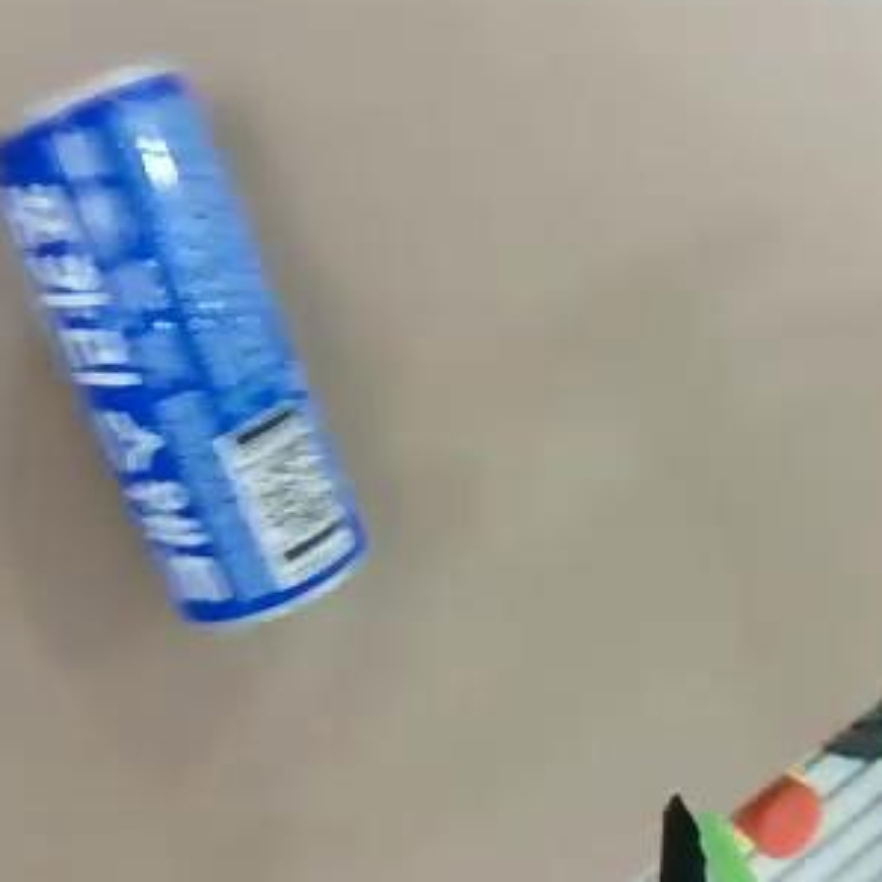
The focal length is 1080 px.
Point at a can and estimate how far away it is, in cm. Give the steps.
Position in the image: (179, 347)
Opposite edges: (75, 93), (281, 610)
Apparent span = √((281 - 75)² + (610 - 93)²) = 557 px
Real span ≈ 12.9 cm
Depth = focal length × real span / apparent span = 1080 × 12.9 / 557 = 25.0 cm
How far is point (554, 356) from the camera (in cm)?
31.3
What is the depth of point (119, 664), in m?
0.303
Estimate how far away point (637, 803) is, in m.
0.364
